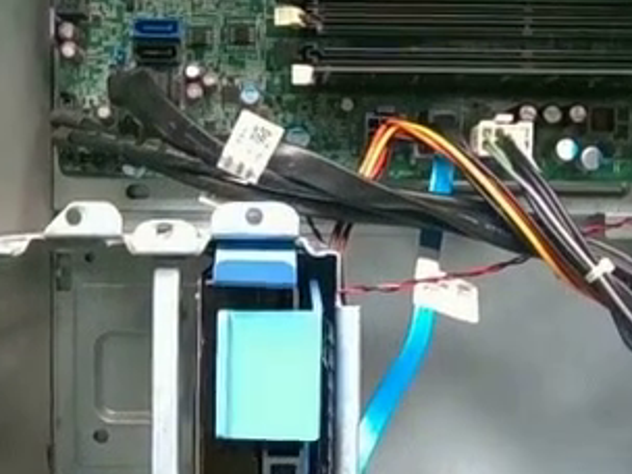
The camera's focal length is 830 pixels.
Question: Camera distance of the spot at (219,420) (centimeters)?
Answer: 16.4 cm.

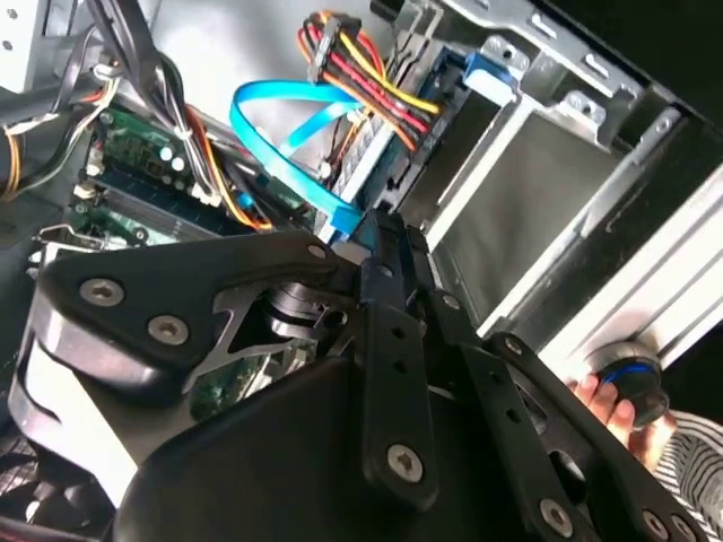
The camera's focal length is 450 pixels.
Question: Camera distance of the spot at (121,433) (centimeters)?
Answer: 6.3 cm.

